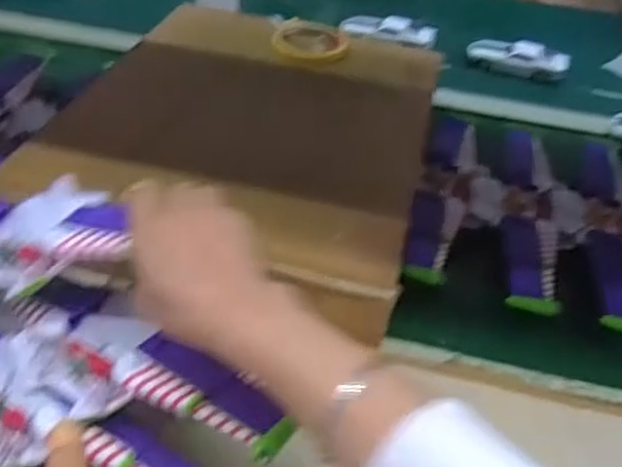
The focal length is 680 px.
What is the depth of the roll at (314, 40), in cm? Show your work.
Edge pixels: (272, 35), (347, 50)
True size ≈ 9.4 cm
Apparent size = √((347 - 272)² + (50 - 35)²) = 76 px
Depth = focal length · true size / apparent size = 680 · 9.4 / 76 = 84.1 cm
